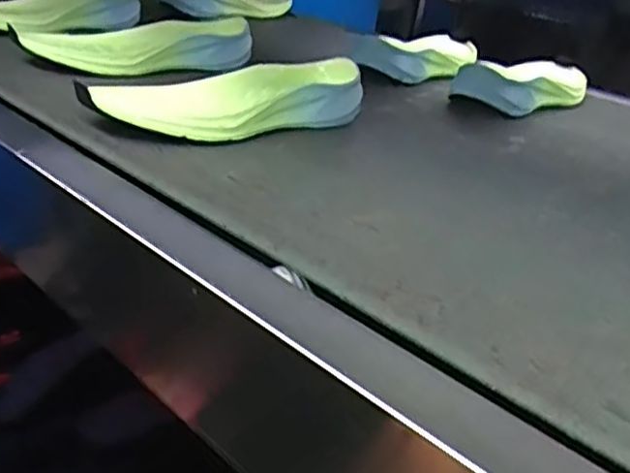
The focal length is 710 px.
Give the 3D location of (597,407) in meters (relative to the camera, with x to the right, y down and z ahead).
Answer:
(0.123, 0.074, 0.313)

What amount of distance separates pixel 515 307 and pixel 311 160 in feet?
0.792

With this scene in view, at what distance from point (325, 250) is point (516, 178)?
0.807ft

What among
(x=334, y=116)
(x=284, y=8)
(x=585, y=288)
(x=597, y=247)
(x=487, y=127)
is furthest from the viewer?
(x=284, y=8)

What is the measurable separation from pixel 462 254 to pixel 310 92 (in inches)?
10.60

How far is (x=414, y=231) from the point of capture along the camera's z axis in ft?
1.497

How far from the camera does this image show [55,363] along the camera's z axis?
0.916m

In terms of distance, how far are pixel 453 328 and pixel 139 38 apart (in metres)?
0.543

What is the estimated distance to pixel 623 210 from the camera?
55.7 centimetres

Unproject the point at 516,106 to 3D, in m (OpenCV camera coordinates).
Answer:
(0.226, -0.146, 0.805)

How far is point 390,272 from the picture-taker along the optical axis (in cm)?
39.9

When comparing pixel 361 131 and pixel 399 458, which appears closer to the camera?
pixel 399 458

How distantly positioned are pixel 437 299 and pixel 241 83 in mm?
359

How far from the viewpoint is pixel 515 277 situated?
1.377 ft

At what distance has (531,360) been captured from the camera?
0.343 metres

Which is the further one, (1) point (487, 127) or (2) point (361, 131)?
(1) point (487, 127)

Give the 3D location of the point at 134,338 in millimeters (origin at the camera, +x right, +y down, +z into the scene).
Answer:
(-159, 89, 612)

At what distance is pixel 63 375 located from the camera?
0.888 meters

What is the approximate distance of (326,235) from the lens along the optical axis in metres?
0.436

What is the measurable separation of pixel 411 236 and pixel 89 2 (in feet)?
2.130

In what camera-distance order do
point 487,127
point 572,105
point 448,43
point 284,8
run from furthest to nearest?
point 284,8 > point 448,43 > point 572,105 > point 487,127

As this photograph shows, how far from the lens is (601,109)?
35.11 inches

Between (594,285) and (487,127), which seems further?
(487,127)
